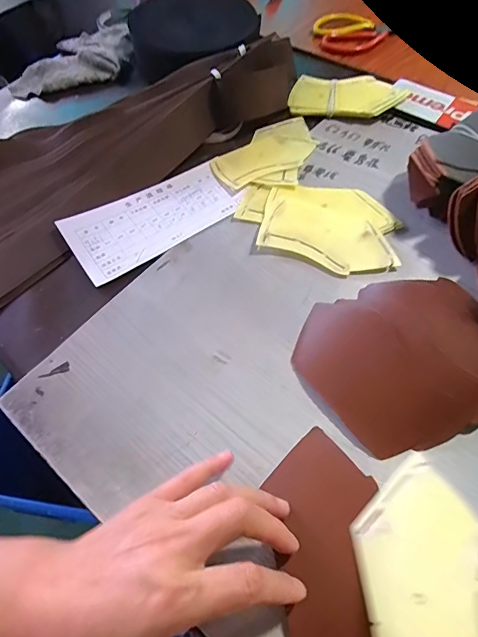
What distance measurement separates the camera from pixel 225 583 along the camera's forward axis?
21.4 centimetres

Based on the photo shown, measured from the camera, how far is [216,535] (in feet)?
0.759

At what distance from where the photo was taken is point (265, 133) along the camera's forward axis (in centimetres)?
52.5

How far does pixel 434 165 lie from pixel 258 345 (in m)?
0.246

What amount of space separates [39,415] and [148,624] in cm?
19.1

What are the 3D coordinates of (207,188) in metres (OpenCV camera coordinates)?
(-0.036, -0.150, 0.465)

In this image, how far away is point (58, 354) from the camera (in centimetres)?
36.1

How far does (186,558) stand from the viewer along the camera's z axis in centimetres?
22.2

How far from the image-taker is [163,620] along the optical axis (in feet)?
0.666

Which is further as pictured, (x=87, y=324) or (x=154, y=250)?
(x=154, y=250)

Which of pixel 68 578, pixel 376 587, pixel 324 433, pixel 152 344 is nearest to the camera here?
pixel 68 578

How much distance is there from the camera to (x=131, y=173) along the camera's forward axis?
46.7 centimetres

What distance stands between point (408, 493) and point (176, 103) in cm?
47.2

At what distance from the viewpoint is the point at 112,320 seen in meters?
0.378

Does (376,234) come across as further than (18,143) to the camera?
No

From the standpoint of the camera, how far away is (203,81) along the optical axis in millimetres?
485

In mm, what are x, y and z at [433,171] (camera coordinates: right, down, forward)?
(189, -143, 392)

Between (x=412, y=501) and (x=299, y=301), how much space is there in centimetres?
19.0

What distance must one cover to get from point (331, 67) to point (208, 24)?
192 mm

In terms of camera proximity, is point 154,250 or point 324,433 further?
point 154,250

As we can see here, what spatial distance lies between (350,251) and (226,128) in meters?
0.249

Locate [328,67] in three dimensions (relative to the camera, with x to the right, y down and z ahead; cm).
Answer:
(13.5, -37.7, 60.7)

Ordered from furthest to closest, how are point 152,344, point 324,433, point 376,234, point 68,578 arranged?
point 376,234
point 152,344
point 324,433
point 68,578
